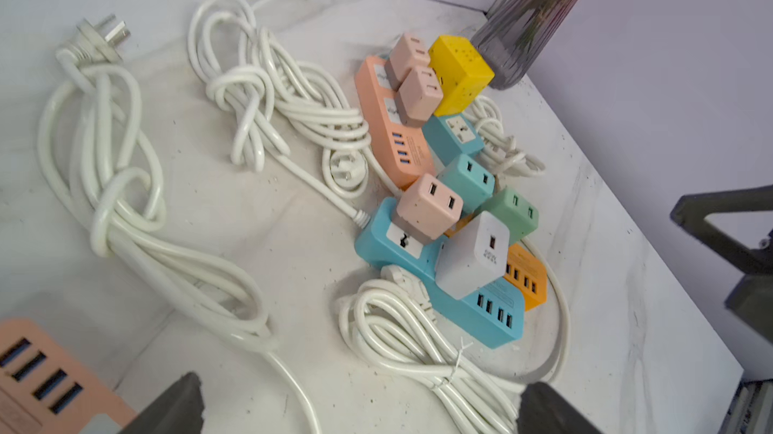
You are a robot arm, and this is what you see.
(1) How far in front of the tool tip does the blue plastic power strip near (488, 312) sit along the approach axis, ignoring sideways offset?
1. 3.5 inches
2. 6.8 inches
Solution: 2
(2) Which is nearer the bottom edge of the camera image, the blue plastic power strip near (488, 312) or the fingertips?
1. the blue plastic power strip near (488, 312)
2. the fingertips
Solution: 2
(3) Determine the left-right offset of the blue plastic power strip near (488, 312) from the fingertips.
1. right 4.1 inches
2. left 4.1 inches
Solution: 1
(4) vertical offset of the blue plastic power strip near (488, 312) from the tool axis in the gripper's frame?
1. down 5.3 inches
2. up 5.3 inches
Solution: 1
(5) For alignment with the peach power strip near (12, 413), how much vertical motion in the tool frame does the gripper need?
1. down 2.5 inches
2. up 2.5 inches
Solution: 1
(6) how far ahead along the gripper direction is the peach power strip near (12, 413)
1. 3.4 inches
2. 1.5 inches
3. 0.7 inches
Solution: 2
